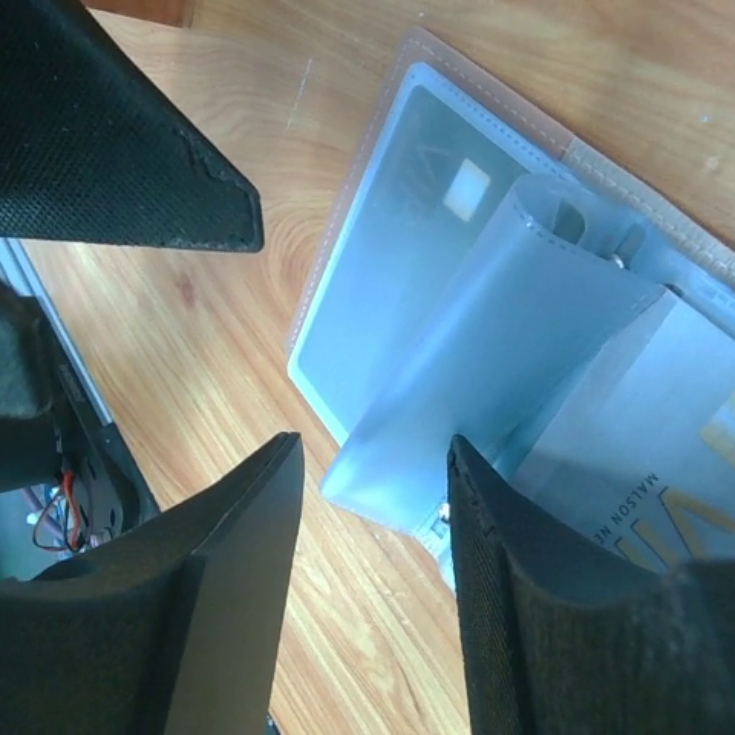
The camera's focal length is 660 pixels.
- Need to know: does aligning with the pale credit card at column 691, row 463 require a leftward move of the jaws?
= no
